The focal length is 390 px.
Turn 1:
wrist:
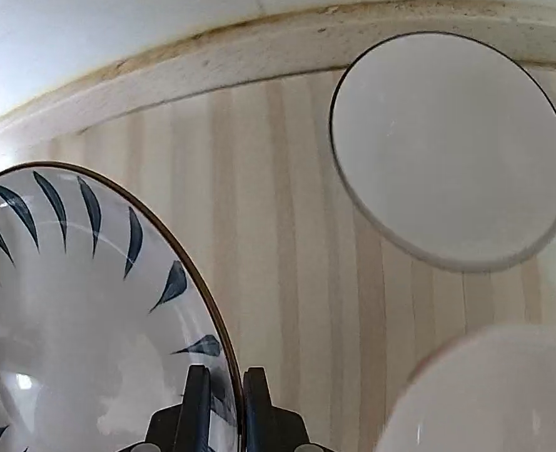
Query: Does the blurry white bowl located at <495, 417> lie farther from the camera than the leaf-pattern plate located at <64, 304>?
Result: Yes
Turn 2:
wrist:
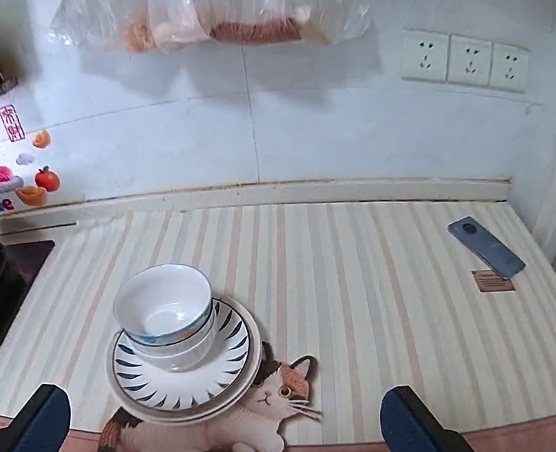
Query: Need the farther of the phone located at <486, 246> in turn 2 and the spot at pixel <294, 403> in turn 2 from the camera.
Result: The phone located at <486, 246> in turn 2
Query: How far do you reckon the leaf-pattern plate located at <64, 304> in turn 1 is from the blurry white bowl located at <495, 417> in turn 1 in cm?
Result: Around 22.7 centimeters
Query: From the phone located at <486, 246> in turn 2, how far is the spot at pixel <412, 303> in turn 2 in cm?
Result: Around 21.4 centimeters
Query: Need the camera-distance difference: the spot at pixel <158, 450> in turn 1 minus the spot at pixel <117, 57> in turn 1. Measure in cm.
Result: Around -13.4 centimeters
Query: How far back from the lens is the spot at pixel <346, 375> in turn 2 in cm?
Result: Around 45.3 centimeters
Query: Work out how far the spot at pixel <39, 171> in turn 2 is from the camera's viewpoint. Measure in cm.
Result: Around 68.2 centimeters
